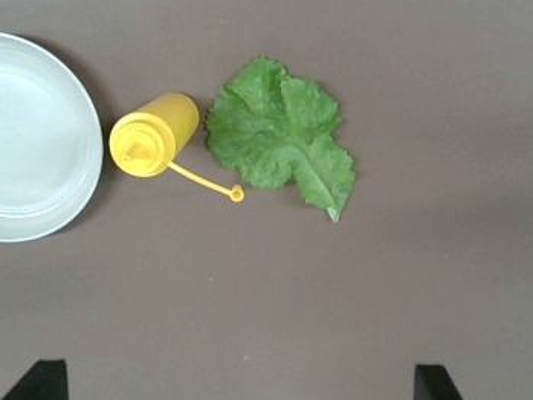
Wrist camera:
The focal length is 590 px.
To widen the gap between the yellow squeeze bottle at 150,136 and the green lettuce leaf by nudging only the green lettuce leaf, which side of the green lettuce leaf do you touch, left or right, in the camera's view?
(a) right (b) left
b
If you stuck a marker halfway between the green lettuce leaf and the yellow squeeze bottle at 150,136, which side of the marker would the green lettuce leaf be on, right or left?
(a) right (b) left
a
